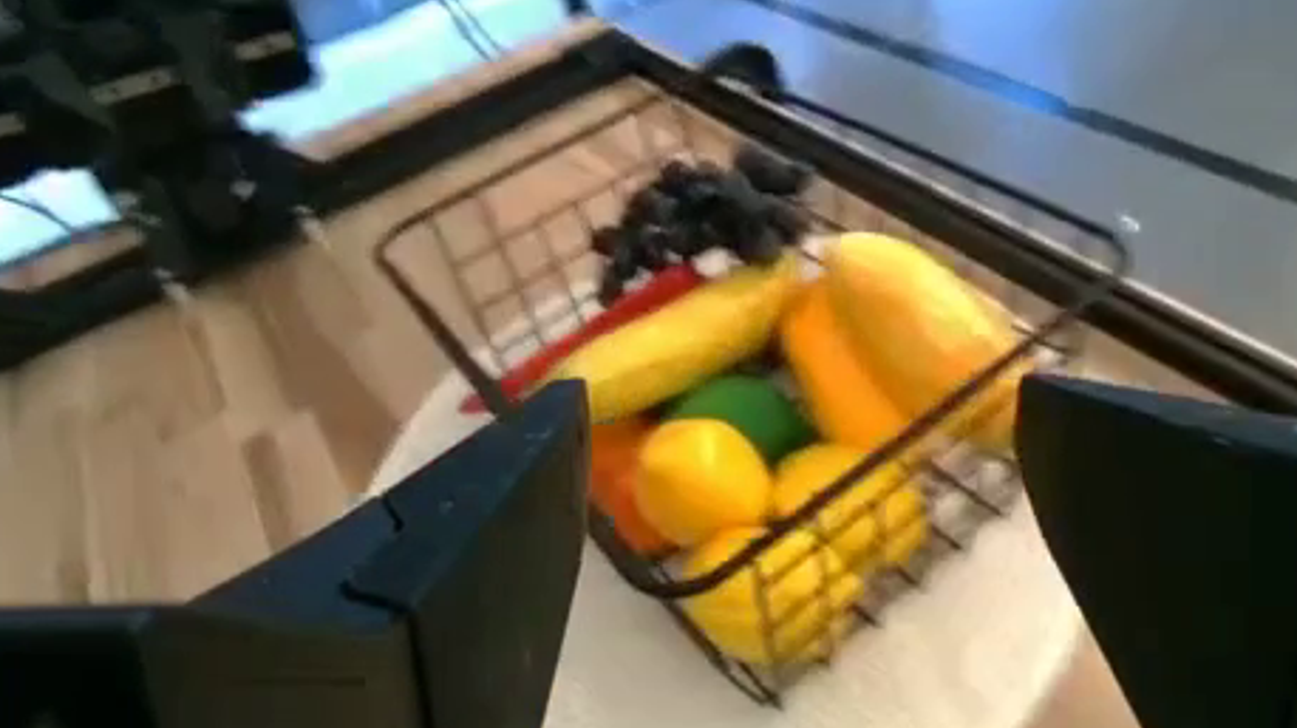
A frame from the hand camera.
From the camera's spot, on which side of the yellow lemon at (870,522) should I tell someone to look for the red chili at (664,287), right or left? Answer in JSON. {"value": "left"}
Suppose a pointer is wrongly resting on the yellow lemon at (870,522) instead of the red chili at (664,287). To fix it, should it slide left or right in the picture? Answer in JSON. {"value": "left"}
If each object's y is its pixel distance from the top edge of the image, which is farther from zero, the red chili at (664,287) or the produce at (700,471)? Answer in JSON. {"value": "the produce"}
